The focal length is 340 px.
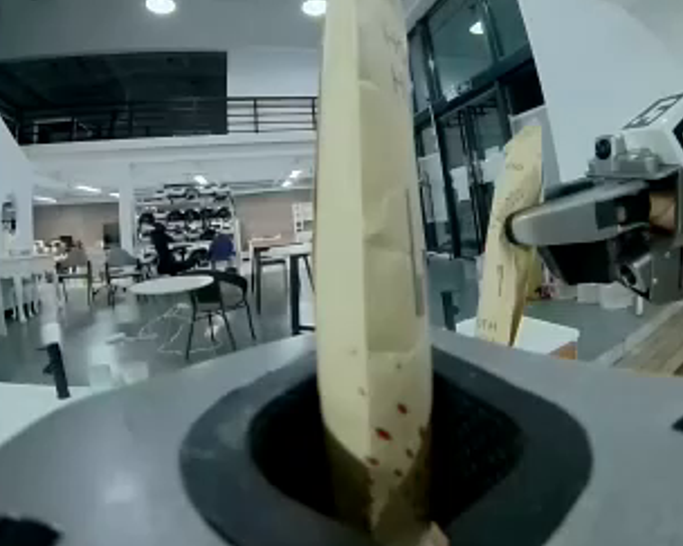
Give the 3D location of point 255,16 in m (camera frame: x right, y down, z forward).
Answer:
(-2.065, -5.477, 5.911)

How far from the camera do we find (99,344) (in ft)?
9.84

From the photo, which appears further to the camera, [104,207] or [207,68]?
[104,207]

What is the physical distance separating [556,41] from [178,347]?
469.9 centimetres

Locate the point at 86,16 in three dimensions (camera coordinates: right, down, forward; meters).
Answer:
(-5.711, -4.913, 4.901)

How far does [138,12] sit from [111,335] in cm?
660.0

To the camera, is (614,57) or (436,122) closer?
(614,57)

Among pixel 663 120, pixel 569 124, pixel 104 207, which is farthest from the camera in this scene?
pixel 104 207

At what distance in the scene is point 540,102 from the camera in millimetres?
3459

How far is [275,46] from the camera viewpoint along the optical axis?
20.942 feet

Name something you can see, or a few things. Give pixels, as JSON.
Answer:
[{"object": "flat tan paper packet", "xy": [367, 264]}]

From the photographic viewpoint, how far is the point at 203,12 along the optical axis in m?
5.56

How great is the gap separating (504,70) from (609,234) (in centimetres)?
472.6

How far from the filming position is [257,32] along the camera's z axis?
610.4 centimetres

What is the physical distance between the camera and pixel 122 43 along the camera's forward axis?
542.5cm

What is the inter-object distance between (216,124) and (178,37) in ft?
7.05

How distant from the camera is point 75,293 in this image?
559.1 centimetres

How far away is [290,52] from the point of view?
21.580 feet
